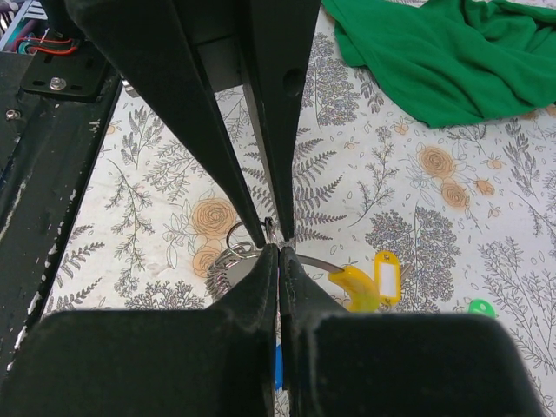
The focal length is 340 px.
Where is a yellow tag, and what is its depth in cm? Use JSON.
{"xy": [387, 264], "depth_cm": 29.3}
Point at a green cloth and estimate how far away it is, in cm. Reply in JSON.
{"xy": [454, 61], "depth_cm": 37.2}
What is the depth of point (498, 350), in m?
0.032
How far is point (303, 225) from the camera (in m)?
0.304
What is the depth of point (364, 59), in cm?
38.6
